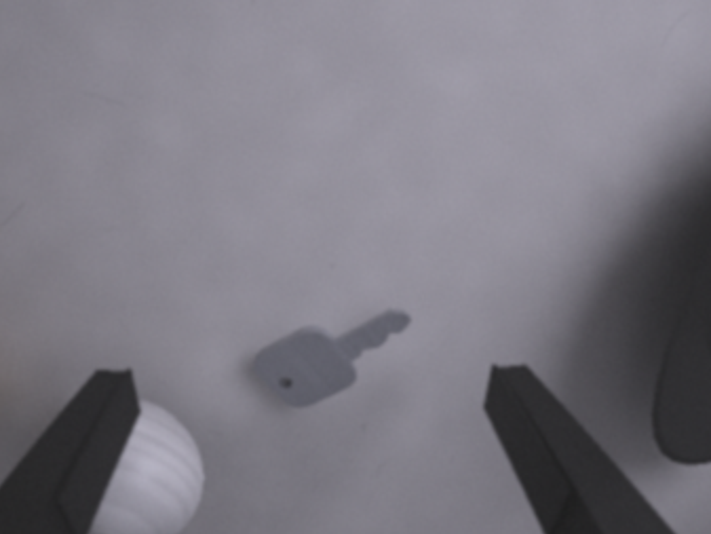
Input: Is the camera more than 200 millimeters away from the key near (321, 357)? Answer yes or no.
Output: no
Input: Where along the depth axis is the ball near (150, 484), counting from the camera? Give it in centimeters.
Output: Somewhere near 9.9 centimeters.
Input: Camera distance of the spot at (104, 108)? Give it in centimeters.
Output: I'd say 8.9 centimeters.
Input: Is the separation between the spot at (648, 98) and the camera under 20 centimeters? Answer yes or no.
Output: yes
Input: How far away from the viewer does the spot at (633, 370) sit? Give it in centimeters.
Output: It's roughly 14.6 centimeters from the lens.
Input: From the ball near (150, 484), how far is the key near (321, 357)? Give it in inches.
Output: Somewhere around 2.1 inches.
